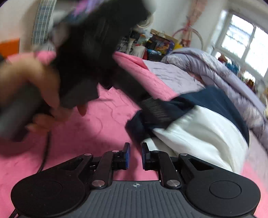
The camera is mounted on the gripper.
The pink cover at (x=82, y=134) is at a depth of 0.172 meters.
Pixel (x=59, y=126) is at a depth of 0.165 meters.
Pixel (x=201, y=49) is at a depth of 1.989 meters.
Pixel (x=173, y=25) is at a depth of 2.071 meters.
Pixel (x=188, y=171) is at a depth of 0.065 meters.
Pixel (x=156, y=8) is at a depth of 1.581 meters.
